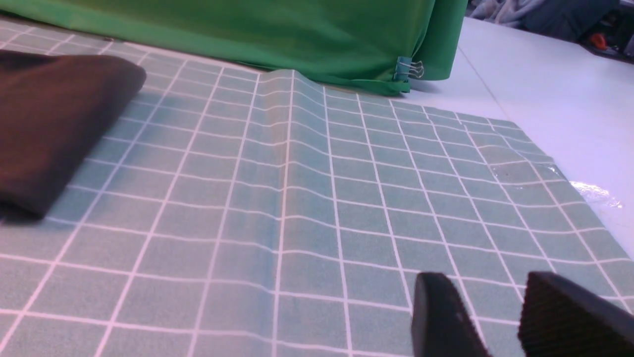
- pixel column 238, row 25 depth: 0.64 m
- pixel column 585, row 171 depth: 0.59 m
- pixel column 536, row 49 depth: 1.18 m
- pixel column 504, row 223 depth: 0.44 m
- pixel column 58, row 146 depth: 0.35 m
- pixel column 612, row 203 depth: 0.54 m
